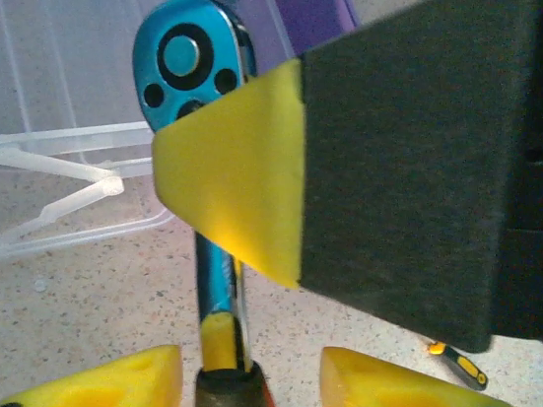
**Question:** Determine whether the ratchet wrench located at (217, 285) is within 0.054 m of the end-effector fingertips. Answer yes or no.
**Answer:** Yes.

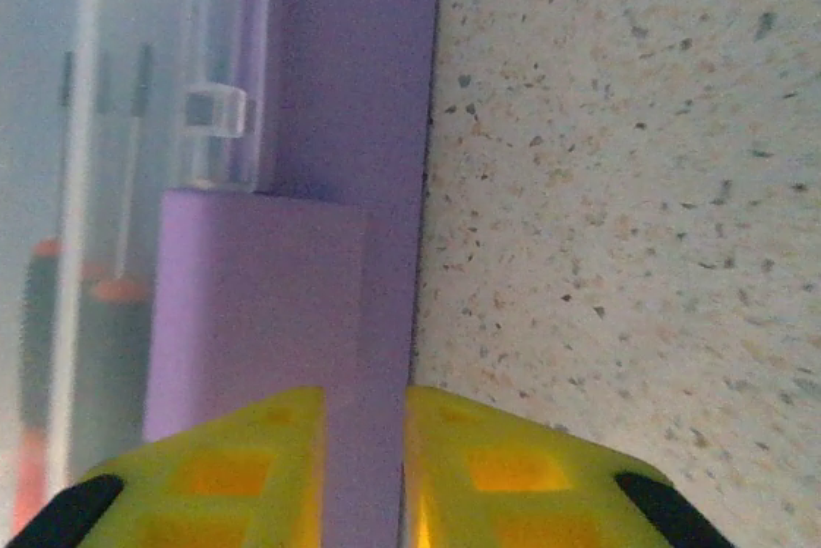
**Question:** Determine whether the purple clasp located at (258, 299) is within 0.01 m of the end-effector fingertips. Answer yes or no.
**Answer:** No.

